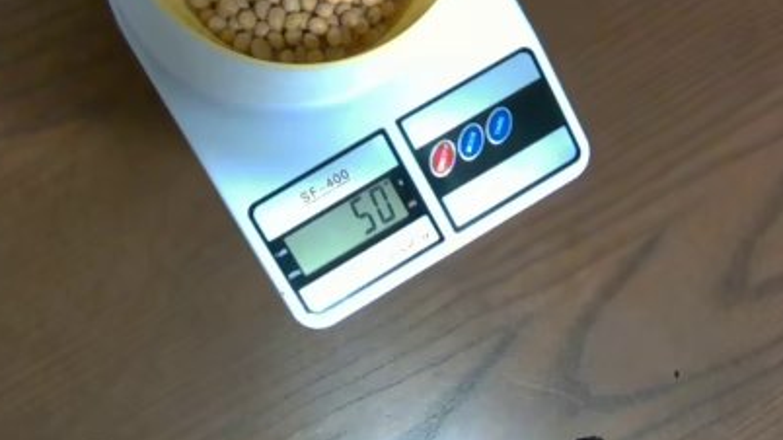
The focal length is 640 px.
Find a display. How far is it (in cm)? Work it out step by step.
Position in the image: (371, 211)
Endpoints: (295, 256), (398, 197)
Size in pixels = sqrt((398 - 295)**2 + (256 - 197)**2) = 119 px
True size ~ 5.1 cm
Depth = focal length * true size / size in pixels = 640 * 5.1 / 119 = 27.4 cm
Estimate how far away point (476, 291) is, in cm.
29.4
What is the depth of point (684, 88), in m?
0.30
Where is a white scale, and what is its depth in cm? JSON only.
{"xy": [374, 158], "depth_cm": 26.8}
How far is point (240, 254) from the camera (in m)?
0.28
